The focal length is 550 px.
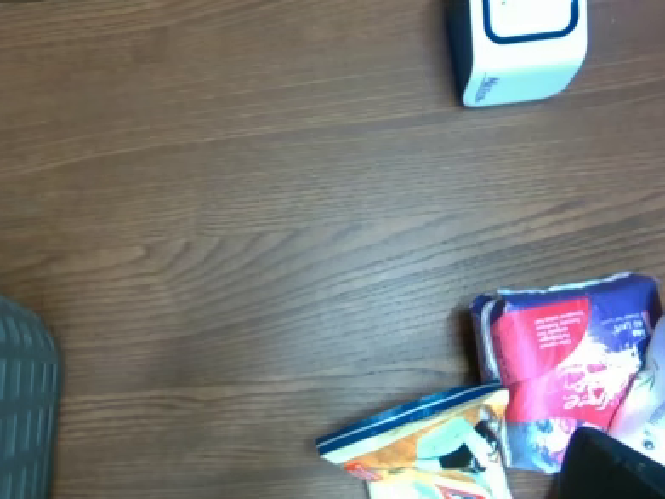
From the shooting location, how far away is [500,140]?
50.7 centimetres

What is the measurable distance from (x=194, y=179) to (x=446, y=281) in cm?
23.5

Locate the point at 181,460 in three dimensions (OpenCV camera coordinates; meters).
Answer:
(-0.124, 0.172, 0.433)

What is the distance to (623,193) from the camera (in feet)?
1.65

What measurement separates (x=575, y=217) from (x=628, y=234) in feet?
0.15

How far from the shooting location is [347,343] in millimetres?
462

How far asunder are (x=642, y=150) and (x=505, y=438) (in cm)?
28.3

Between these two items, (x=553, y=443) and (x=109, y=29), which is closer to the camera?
(x=553, y=443)

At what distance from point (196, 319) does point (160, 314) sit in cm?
3.1

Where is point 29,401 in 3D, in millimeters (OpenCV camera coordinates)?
(-204, 102, 346)

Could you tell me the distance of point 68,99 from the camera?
0.49m

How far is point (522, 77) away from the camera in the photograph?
1.553 ft

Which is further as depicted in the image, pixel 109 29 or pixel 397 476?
pixel 109 29

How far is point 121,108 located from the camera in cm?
49.4

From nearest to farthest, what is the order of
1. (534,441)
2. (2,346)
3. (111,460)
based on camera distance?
(2,346) → (534,441) → (111,460)

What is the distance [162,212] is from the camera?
1.560 feet

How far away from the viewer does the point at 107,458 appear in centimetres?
42.9

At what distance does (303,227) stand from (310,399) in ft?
0.47

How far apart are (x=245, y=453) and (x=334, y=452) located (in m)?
0.08

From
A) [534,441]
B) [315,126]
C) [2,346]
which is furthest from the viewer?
[315,126]

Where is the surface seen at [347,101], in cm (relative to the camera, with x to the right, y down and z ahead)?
(1.2, -13.3, 50.7)

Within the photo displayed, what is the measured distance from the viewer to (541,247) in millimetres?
489

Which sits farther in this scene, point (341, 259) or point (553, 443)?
point (341, 259)
